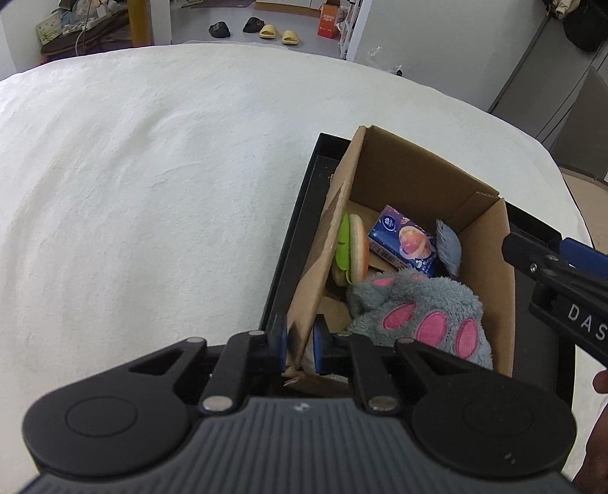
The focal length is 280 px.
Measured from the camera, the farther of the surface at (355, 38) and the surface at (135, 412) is the surface at (355, 38).
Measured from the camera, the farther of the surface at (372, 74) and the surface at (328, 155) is the surface at (372, 74).
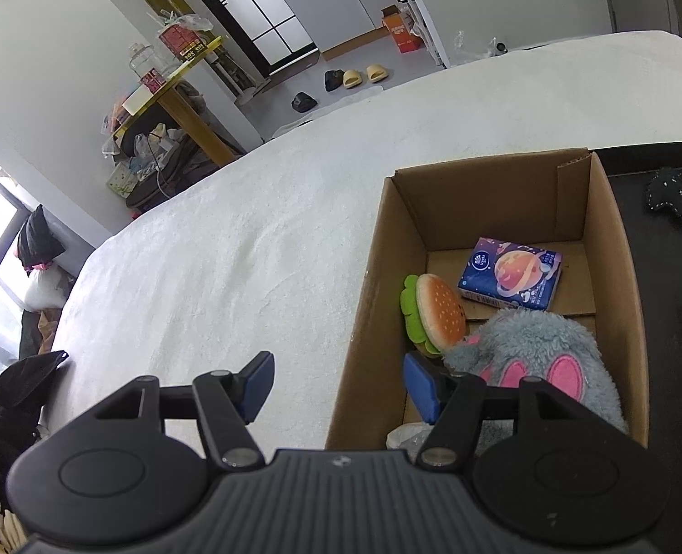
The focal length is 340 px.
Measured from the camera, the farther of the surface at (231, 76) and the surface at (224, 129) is the surface at (231, 76).
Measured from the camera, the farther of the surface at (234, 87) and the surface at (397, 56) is the surface at (234, 87).
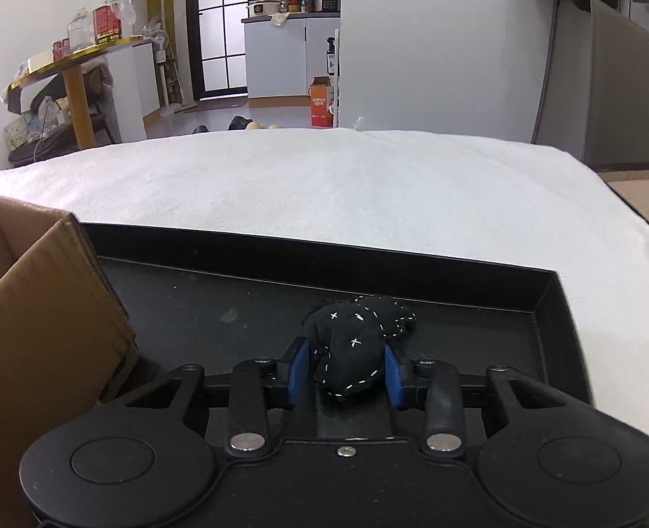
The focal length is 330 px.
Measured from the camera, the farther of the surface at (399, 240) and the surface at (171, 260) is the surface at (399, 240).
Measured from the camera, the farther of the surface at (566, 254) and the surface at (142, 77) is the surface at (142, 77).
